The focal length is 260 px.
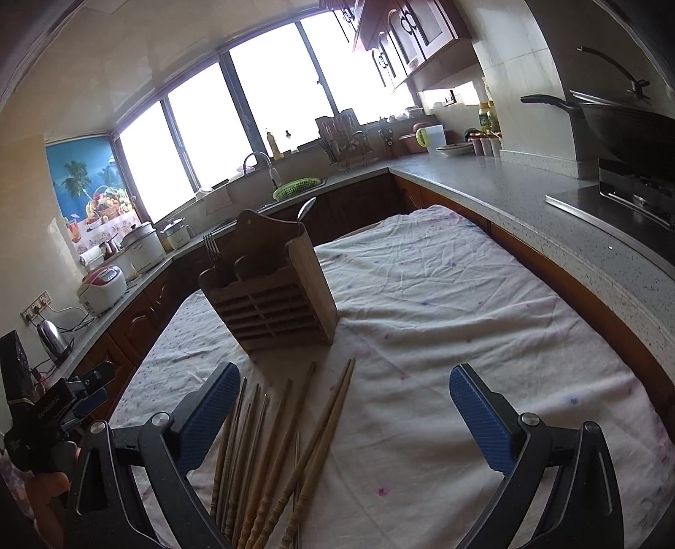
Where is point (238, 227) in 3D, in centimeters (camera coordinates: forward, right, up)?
(31.0, -13.3, 7.9)

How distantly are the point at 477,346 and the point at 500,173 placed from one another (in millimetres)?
529

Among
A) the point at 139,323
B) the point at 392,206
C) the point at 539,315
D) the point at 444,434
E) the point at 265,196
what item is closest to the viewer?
the point at 444,434

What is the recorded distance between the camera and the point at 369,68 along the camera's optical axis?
1.43 m

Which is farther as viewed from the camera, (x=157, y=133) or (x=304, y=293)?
(x=157, y=133)

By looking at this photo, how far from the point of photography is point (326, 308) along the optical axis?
319 millimetres

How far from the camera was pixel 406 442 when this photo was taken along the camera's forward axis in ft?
0.57

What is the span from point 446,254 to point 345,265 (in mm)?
182

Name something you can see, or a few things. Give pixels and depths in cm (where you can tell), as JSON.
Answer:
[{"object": "slatted wooden utensil holder", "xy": [274, 295], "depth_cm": 28.0}, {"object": "fork", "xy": [211, 251]}]

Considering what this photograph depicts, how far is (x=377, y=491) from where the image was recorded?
14.6 cm

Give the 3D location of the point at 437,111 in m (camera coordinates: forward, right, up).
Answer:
(1.350, 0.633, 1.177)

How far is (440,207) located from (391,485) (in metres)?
0.57

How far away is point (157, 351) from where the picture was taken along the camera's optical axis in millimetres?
447

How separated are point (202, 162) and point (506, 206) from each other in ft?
6.58

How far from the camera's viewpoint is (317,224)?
1404 mm

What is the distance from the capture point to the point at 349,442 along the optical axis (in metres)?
0.19

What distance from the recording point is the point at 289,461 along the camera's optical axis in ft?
0.62

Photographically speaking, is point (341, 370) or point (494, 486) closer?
point (494, 486)
